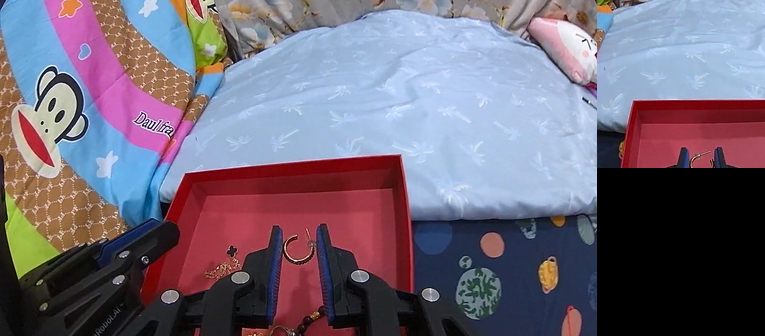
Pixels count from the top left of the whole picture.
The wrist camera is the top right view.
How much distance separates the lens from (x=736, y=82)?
1.073ft

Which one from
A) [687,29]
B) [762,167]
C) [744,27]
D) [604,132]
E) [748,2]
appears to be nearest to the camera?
[762,167]

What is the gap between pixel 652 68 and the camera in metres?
0.360

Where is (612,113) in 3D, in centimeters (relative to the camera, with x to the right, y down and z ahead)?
(-10.5, 4.2, 26.8)

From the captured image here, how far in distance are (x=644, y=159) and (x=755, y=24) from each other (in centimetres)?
59.7

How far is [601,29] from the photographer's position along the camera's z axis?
48.6 cm

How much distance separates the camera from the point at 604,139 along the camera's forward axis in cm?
27.3

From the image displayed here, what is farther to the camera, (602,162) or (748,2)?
(748,2)

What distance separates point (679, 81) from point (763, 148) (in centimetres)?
18.2

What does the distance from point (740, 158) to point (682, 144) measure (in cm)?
7.6

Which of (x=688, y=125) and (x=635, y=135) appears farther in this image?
(x=688, y=125)

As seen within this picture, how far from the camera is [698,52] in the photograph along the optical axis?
415 millimetres

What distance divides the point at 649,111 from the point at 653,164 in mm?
66

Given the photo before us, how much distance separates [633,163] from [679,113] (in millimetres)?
85

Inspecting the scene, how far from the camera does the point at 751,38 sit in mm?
497

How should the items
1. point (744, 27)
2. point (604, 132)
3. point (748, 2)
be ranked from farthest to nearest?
point (748, 2), point (744, 27), point (604, 132)

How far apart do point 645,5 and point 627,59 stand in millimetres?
455

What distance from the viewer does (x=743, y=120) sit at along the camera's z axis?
0.801ft

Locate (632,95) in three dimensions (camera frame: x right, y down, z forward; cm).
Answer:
(-7.9, 1.8, 29.7)

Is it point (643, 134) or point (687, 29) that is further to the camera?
point (687, 29)

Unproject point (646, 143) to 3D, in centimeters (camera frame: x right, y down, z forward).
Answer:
(-4.7, 7.6, 23.0)

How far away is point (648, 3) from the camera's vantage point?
2.480 ft

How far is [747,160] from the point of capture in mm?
208
